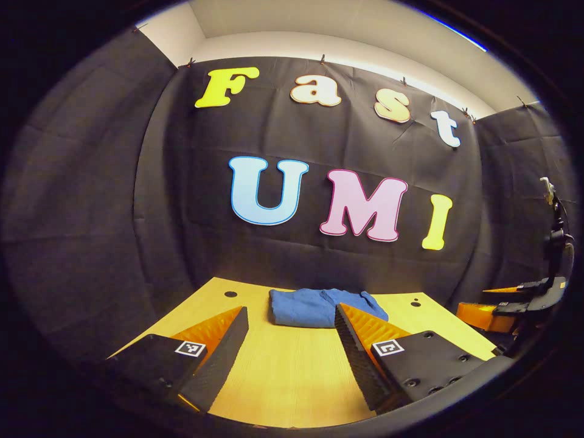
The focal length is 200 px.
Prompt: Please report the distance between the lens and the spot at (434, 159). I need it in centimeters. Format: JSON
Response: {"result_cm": 72.5}

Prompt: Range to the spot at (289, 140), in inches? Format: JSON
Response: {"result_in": 29.9}

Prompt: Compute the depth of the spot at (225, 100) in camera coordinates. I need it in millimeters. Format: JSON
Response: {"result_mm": 740}

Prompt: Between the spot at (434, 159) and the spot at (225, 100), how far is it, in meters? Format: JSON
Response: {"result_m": 1.069}

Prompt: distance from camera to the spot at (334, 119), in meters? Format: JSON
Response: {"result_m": 0.738}

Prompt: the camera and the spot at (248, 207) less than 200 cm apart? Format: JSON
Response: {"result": true}

